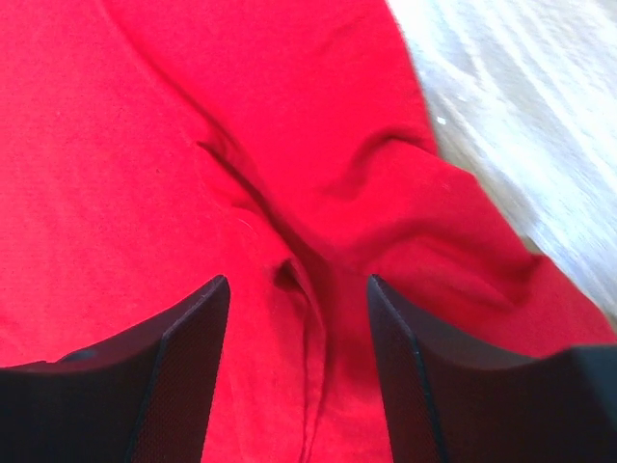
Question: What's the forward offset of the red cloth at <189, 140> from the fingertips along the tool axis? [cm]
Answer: Approx. 7.4 cm.

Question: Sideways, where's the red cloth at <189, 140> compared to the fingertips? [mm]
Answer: Left 53 mm.

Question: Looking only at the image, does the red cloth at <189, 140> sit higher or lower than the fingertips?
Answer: Higher.

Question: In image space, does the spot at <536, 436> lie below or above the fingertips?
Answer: Below.

